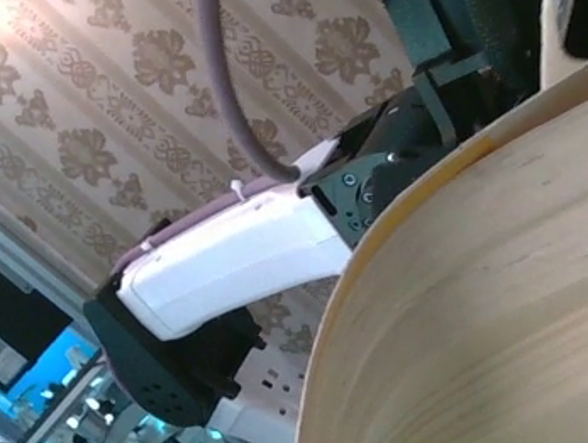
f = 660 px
Camera distance of the spot at pixel (x=231, y=179), in millimeters? Digits only.
=> 750
the camera and the spot at pixel (x=90, y=209) more than 1000 mm apart? Yes or no?
=> No.
How distant is the spot at pixel (x=124, y=328) from the spot at pixel (x=531, y=65), in millimeters? Digits only.
=> 294
